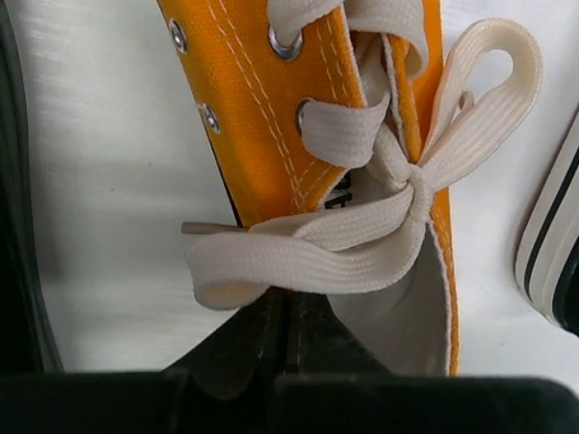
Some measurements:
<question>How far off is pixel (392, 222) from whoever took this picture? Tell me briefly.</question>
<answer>The camera is separated from pixel (392, 222) by 10.4cm.</answer>
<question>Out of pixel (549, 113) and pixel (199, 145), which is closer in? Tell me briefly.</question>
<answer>Of pixel (549, 113) and pixel (199, 145), the shallower in depth is pixel (199, 145).</answer>
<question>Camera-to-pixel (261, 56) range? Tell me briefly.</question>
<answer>The camera sees pixel (261, 56) at a depth of 9.7cm.</answer>
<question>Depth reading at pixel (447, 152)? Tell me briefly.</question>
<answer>Pixel (447, 152) is at a depth of 11.2cm.</answer>
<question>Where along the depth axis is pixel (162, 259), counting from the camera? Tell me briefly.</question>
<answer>In camera coordinates, pixel (162, 259) has a depth of 17.6cm.</answer>
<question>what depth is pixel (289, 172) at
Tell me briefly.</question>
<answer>Pixel (289, 172) appears at a camera distance of 10.6cm.</answer>
